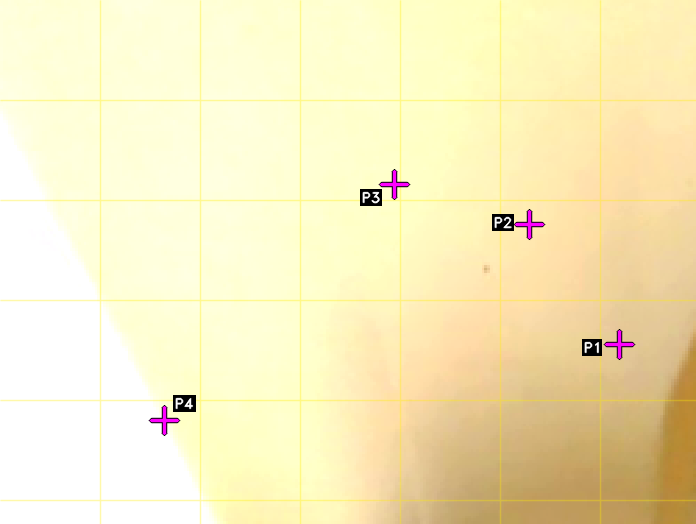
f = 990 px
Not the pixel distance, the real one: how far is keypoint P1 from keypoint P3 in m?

0.023 m.

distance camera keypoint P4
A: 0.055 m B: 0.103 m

B

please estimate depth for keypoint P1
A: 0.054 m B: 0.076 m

B

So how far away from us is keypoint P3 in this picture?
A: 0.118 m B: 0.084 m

B

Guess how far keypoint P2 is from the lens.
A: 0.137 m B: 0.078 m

B

